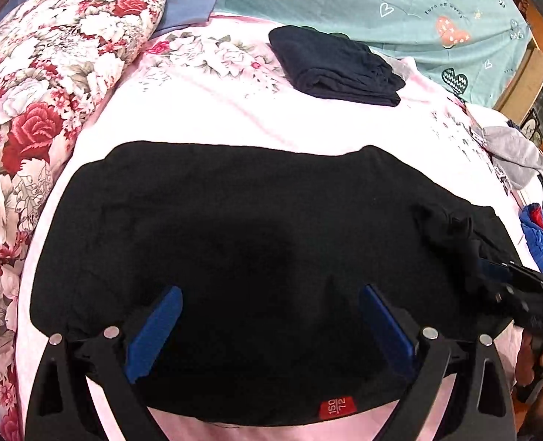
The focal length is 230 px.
How do the black pants at (255, 253) and the small red size tag at (337, 407) compare, which is closer to the camera? Return JSON. -> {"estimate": "small red size tag"}
Depth reading at the pink bedsheet at (203, 113) in inches? Round it. Return JSON. -> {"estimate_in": 9}
Could you check if point (231, 255) is closer to the camera than 14 inches? Return JSON. -> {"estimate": true}
I'd like the distance from the camera to the folded dark garment at (337, 72). In inches, please. Round it. Return JSON. -> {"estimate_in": 10}
Which lies at a shorter distance from the camera: point (290, 252) or point (240, 105)? Return JSON. -> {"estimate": "point (290, 252)"}
Can you tell if point (447, 293) is more than 10 inches away from the camera? Return JSON. -> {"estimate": false}
what depth is point (460, 157) at
In inches, please. Round it. Return JSON. -> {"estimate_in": 14}
